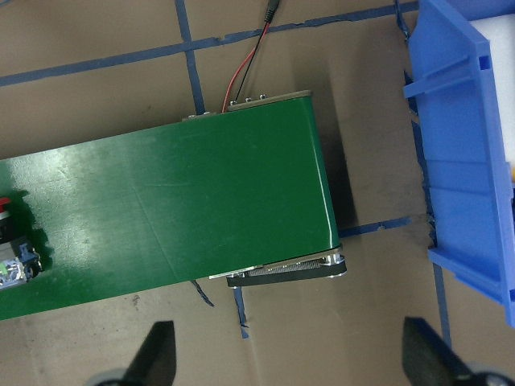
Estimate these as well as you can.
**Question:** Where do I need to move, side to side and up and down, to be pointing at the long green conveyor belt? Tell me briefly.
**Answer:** Roughly 2.9 in to the left and 1.2 in up.

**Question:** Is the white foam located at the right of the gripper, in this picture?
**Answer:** yes

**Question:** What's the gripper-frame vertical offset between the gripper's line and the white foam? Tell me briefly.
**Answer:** I'd say 8.0 in up.

